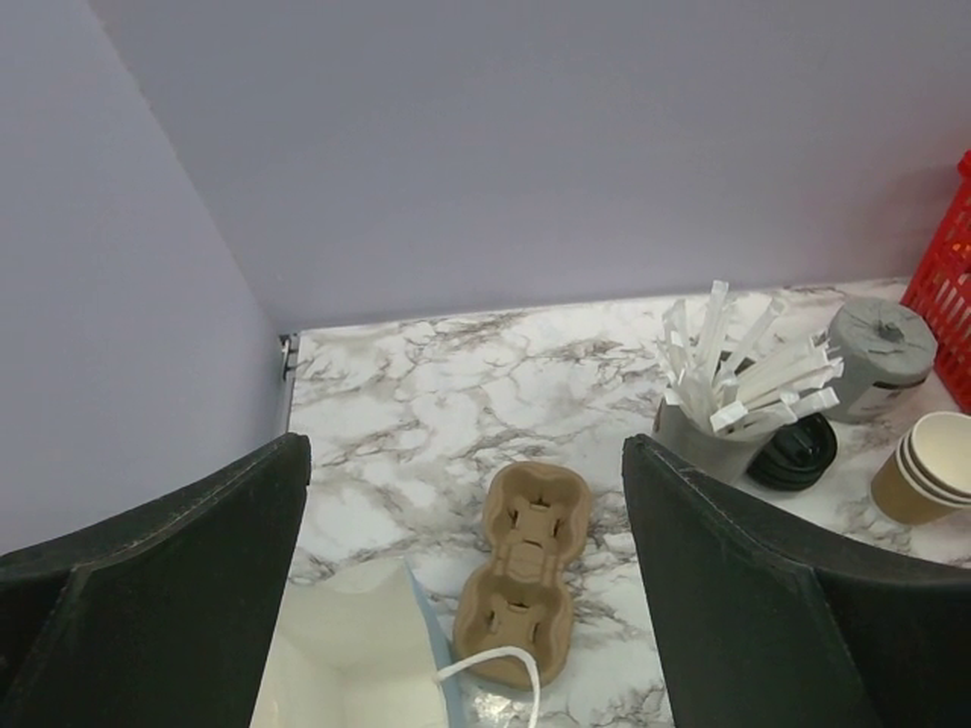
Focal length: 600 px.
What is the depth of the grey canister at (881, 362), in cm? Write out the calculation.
Actual span ≈ 12.8 cm
Opposite edges: (880, 412), (884, 300)
Span in pixels = √((884 - 880)² + (412 - 300)²) = 112 px
Depth = focal length × actual span / span in pixels = 600 × 12.8 / 112 = 68.6 cm
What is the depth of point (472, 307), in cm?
83.3
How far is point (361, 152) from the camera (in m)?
0.619
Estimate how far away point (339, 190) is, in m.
0.657
